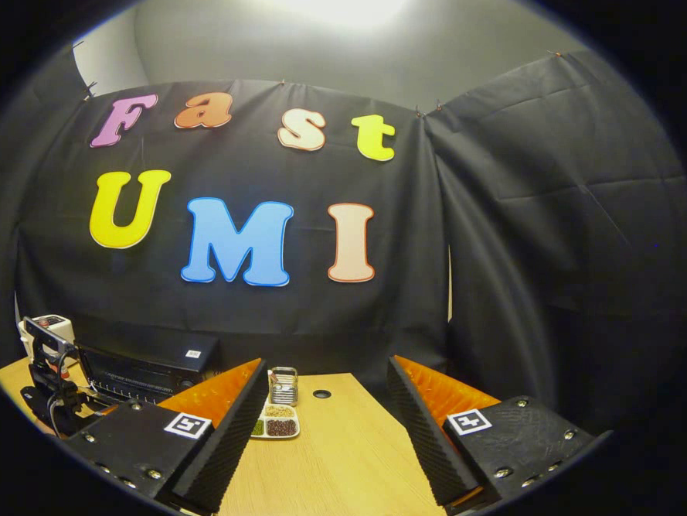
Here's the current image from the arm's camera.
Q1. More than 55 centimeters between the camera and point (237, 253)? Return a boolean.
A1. true

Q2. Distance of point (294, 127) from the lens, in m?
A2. around 0.812 meters

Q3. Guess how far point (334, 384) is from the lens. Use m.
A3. around 0.699 meters

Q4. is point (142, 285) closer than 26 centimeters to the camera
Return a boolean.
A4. false

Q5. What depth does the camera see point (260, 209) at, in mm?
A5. around 743 millimeters

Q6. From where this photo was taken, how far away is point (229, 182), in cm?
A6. around 71.6 centimeters

